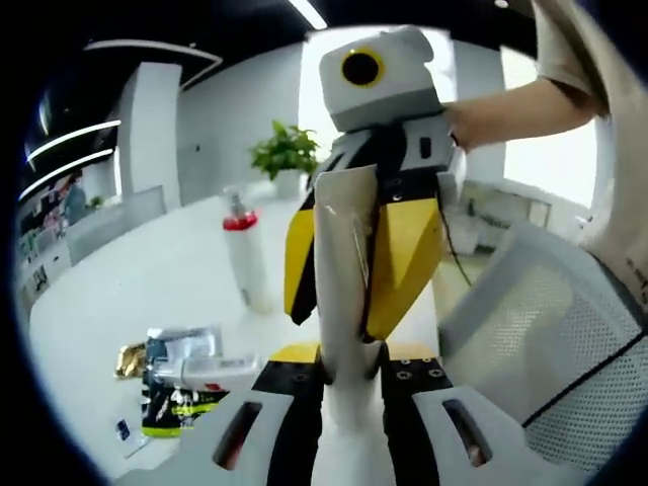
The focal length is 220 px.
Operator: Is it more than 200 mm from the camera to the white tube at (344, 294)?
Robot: nope
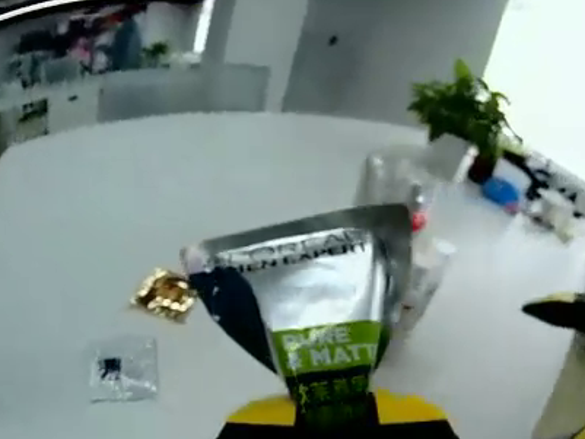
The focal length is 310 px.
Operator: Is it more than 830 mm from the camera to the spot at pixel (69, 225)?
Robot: nope
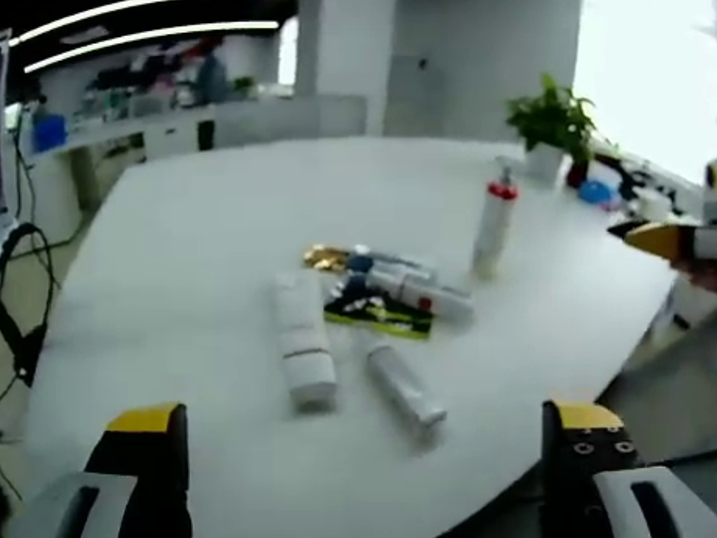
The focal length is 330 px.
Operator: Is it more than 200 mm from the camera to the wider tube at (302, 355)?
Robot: yep
